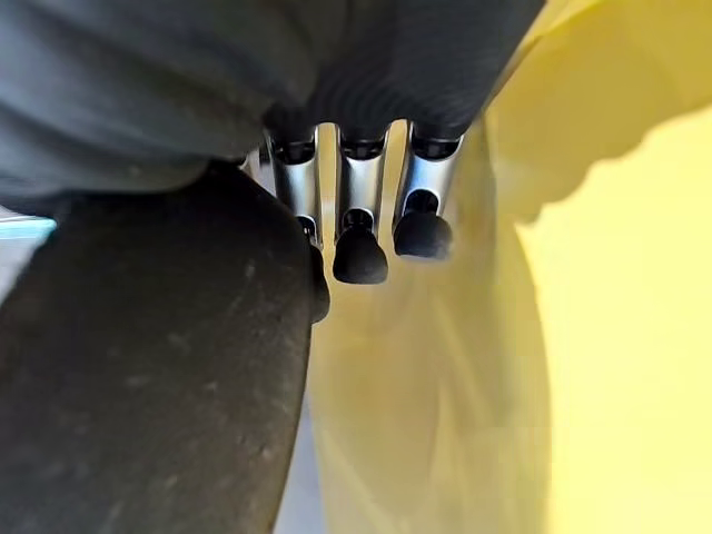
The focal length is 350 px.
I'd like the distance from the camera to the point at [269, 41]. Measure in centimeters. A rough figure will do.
5 centimeters

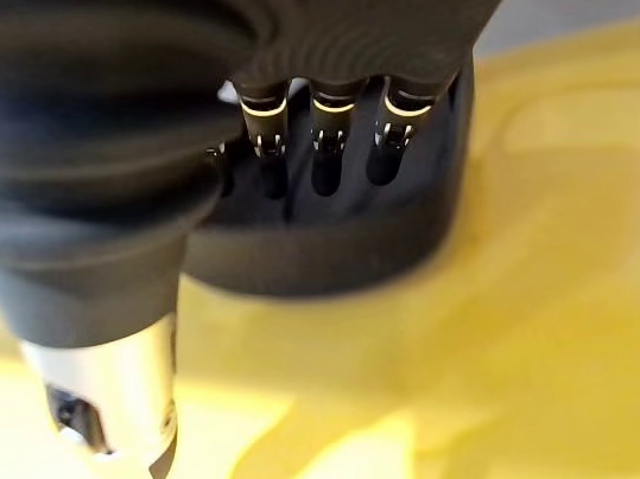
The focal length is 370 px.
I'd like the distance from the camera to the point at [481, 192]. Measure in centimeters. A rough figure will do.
22 centimeters

